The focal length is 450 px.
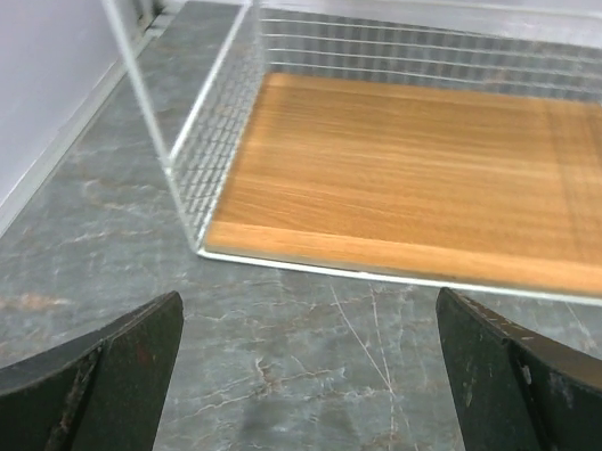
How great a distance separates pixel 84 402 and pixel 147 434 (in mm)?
38

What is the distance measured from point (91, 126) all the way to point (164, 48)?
4.82 inches

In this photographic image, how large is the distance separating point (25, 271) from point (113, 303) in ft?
0.225

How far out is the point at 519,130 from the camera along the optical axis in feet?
1.152

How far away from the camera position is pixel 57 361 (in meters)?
0.089

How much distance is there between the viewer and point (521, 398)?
0.087 m

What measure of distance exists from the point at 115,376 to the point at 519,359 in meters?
0.087

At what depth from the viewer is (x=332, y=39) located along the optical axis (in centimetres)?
44.3

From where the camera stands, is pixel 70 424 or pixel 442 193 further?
pixel 442 193

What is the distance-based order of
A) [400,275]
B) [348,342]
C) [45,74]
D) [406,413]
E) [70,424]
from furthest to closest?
[45,74], [400,275], [348,342], [406,413], [70,424]

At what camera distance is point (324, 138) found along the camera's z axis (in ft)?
1.141

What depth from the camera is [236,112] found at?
346mm

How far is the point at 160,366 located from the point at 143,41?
0.450 meters

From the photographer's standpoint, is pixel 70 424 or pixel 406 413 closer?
pixel 70 424

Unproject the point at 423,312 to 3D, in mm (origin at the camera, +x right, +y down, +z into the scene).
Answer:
(75, 54, 270)

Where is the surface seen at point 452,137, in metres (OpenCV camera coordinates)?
(0.118, -0.069, 0.347)

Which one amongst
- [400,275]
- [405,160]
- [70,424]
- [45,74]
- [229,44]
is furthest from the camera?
[45,74]

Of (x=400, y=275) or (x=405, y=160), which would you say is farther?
(x=405, y=160)

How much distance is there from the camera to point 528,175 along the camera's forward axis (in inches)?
12.64

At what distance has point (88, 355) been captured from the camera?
9.1 cm

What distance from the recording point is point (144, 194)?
1.097ft

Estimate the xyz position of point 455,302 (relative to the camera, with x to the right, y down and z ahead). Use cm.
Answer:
(4.6, 2.3, 13.0)

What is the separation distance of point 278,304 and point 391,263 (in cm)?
7.5
